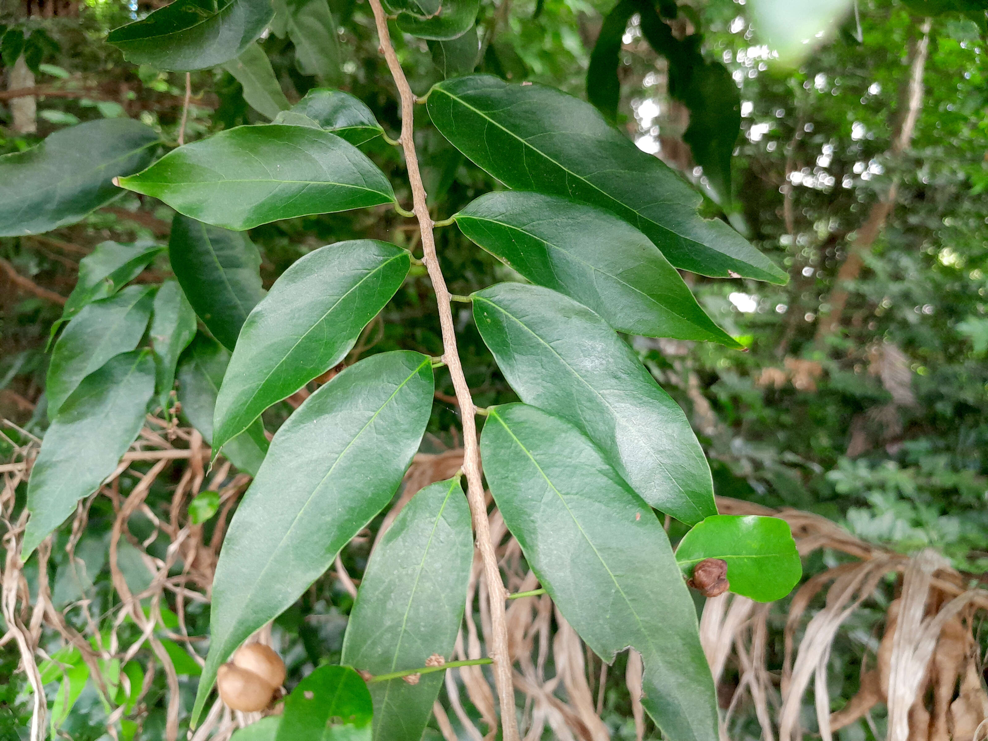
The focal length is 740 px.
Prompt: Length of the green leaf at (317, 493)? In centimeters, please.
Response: 10.9 cm.

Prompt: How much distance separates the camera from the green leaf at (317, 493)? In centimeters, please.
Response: 18.7 cm.

